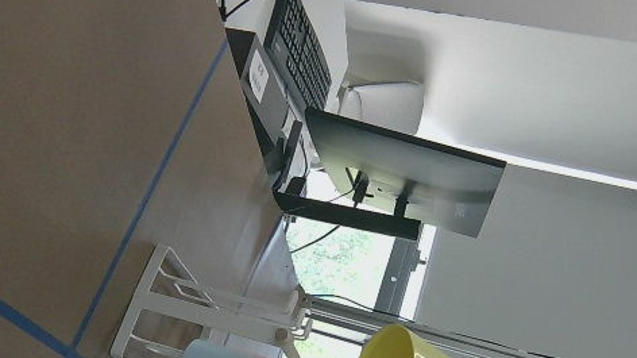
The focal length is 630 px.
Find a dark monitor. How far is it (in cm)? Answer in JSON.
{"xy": [443, 187], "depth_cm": 107.6}
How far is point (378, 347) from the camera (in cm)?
50.7
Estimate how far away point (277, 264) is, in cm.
115.9
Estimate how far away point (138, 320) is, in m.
0.688
